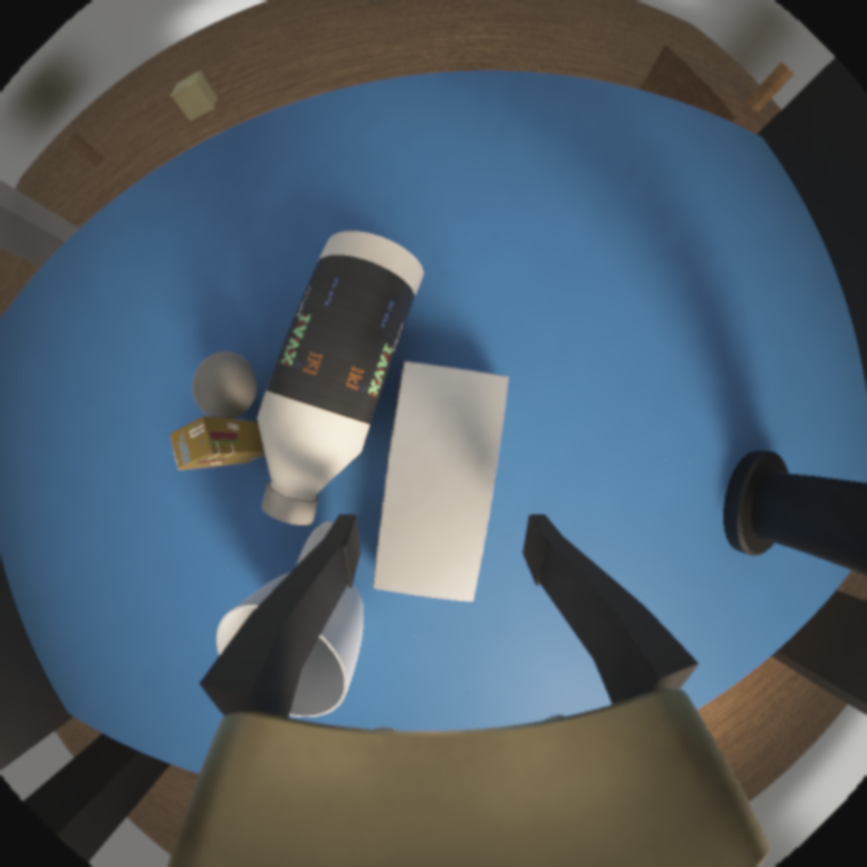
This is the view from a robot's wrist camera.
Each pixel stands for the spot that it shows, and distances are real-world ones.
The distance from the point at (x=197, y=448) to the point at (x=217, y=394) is 4.6cm.
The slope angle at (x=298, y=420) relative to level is 6°.
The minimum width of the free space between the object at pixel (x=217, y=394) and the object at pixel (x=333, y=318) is 1.9cm.
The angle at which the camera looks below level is 89°.
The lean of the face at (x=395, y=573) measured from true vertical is 90°.
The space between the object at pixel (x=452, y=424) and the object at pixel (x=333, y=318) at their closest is 0.6cm.
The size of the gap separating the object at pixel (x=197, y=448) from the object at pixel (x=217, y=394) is 0.8cm.
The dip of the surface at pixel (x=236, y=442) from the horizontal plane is 90°.
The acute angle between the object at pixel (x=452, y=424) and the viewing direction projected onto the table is 13°.
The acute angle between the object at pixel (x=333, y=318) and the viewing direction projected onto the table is 23°.
